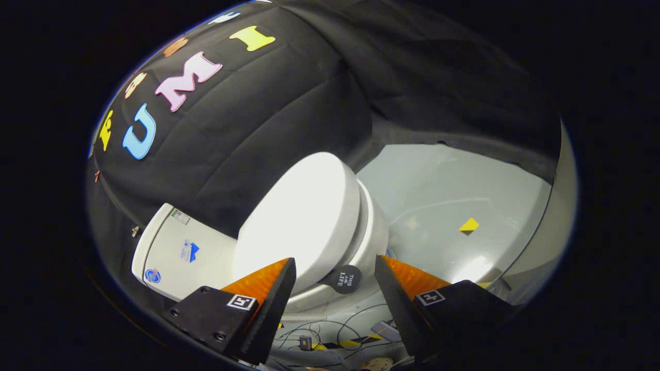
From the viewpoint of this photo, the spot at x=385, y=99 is 74 centimetres away.
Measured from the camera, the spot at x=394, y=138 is 89 centimetres away.
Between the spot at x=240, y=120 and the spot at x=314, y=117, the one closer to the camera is the spot at x=240, y=120.
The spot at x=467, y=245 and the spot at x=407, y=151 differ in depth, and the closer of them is the spot at x=467, y=245.
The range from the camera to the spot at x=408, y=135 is 81 centimetres.
